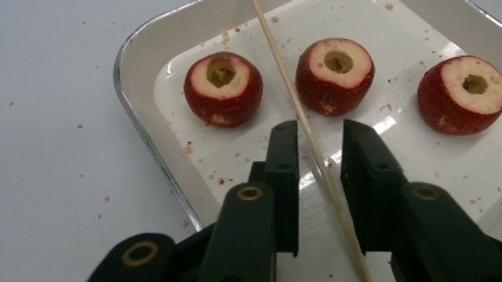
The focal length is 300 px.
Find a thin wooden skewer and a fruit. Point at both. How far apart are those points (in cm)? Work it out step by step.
Thin wooden skewer: at (305, 118), depth ≈ 11.9 cm
Fruit: at (462, 86), depth ≈ 11.2 cm
Offset in the image plane ≈ 6.0 cm
Depth offset = 11.9 - 11.2 = 0.7 cm
Distance = √(offset in the image plane² + depth offset²) = √(6.0² + 0.7²) = 6.0 cm
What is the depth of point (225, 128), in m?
0.12
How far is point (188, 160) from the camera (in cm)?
11.3
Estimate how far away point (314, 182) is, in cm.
11.1
